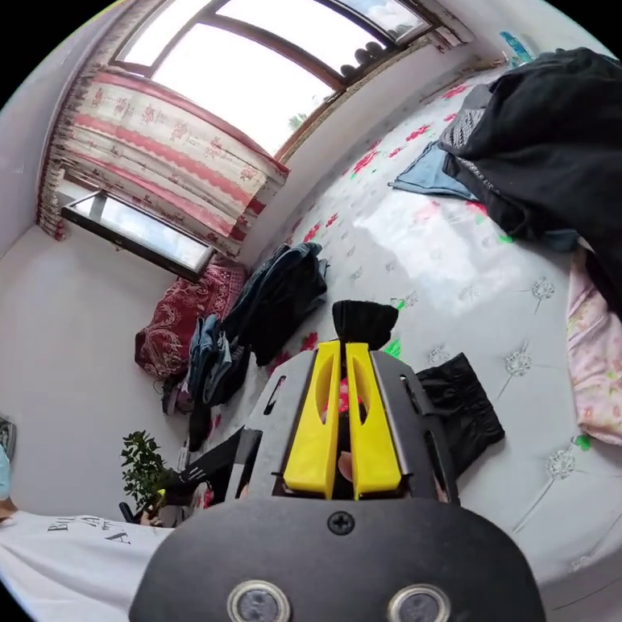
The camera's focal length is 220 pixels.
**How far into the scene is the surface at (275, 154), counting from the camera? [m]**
It's roughly 1.79 m from the lens.

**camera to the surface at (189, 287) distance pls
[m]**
It's about 1.93 m away.

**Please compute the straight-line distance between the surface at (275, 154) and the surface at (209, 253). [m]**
1.16 m

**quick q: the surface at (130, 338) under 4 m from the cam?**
Yes

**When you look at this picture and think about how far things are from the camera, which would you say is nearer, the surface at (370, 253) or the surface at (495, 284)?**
The surface at (495, 284) is nearer the lens.

